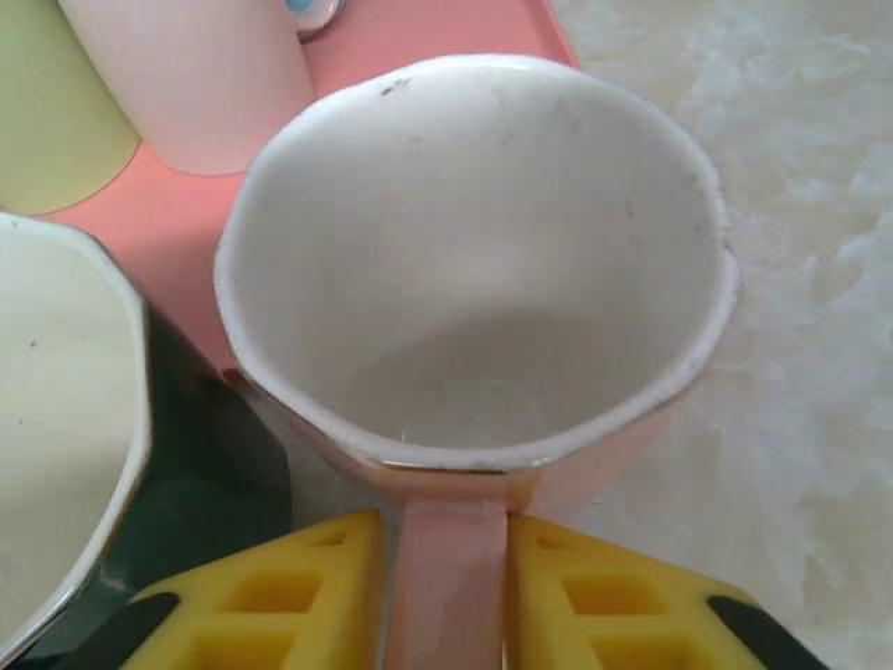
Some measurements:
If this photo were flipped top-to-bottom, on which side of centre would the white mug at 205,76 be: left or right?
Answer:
left
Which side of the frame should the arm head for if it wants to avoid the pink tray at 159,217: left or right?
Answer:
right
